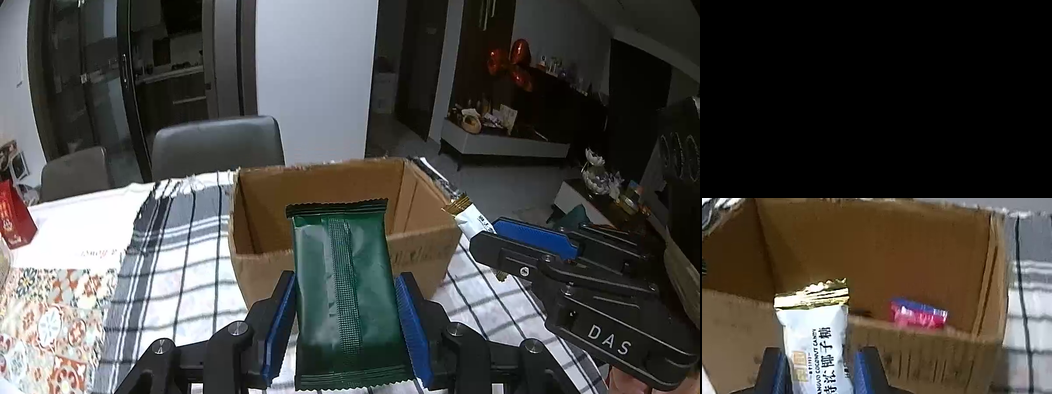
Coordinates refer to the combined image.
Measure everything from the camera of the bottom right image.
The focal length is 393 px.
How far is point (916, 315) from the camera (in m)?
0.37
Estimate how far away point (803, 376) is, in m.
0.12
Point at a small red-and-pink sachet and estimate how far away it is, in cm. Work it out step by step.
Position in the image: (919, 312)
Edge pixels: (890, 311), (948, 315)
Apparent size = √((948 − 890)² + (315 − 311)²) = 58 px
True size ≈ 5.6 cm
Depth = focal length × true size ÷ apparent size = 393 × 5.6 ÷ 58 = 37.9 cm
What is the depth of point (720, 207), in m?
0.70
